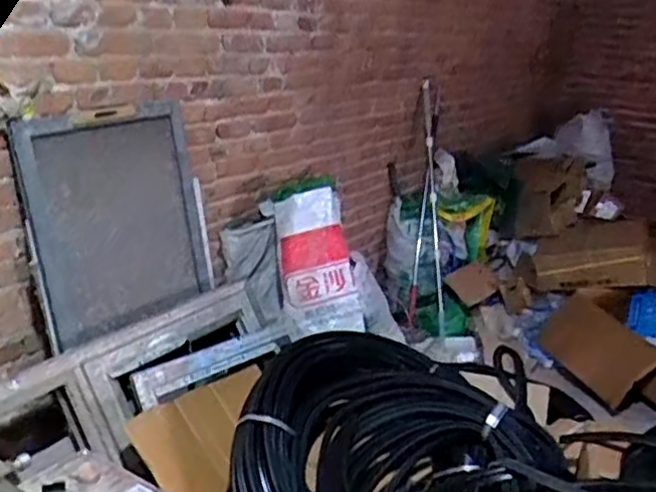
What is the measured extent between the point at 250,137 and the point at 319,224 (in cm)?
45.0

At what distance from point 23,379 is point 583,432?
1261 mm

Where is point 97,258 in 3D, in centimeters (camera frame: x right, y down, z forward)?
(-60.7, 3.3, 176.6)

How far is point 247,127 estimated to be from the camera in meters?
2.346

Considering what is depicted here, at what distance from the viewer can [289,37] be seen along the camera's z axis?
2470 mm

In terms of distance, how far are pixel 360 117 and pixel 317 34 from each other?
37.7cm

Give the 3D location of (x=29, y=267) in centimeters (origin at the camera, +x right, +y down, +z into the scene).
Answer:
(-73.8, 5.3, 165.5)

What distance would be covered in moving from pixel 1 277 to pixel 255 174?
98.9 cm

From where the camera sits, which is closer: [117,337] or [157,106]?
[117,337]

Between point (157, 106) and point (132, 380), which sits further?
point (157, 106)

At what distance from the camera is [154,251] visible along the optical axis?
1.931 metres

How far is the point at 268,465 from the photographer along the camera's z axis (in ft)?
4.802

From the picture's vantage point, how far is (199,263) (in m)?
2.084

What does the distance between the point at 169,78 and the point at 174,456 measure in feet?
3.575

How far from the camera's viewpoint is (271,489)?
1436mm

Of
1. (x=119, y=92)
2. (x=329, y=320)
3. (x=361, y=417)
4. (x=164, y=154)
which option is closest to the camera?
(x=361, y=417)

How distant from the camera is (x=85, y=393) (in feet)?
5.338

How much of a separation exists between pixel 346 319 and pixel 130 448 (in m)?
0.882

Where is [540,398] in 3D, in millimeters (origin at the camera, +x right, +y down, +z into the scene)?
(546, 390, 1731)

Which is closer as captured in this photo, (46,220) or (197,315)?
(46,220)

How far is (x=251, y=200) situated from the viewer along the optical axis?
93.02 inches

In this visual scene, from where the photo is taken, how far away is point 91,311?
5.832 feet

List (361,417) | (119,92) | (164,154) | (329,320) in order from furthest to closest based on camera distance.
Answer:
1. (329,320)
2. (164,154)
3. (119,92)
4. (361,417)
